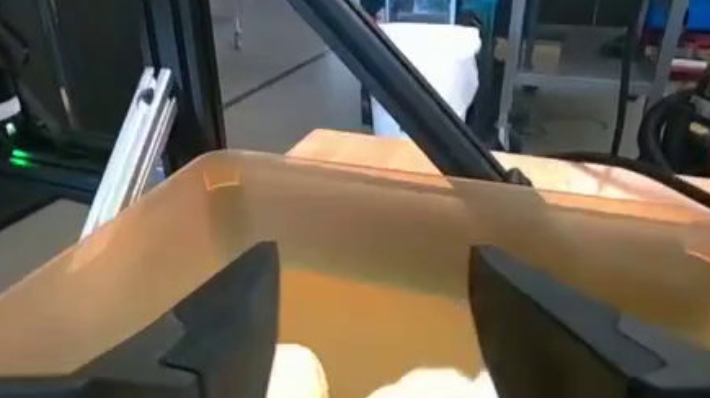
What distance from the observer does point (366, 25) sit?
0.844 feet

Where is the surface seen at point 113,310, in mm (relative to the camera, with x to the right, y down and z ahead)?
(-103, 48, 223)

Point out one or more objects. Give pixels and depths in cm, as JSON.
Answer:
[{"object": "tan basket", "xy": [487, 225], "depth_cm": 25.8}]

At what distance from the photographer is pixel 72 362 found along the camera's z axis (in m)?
0.20

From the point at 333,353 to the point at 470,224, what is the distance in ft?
0.29

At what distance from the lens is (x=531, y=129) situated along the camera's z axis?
261.7 centimetres

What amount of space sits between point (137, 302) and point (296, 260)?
9.1cm

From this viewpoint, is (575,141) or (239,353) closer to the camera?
(239,353)

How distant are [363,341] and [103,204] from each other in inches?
6.17

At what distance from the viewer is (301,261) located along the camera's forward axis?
30.0cm

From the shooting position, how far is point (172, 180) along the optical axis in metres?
0.26

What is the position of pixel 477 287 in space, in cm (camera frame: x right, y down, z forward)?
(2.2, 1.6, 10.0)

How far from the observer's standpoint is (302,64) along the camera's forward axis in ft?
11.61

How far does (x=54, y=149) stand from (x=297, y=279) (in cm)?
27.0

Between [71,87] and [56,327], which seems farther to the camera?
[71,87]

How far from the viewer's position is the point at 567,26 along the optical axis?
3.04m

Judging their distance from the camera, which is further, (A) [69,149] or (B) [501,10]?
(B) [501,10]

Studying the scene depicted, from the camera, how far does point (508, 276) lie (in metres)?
0.09
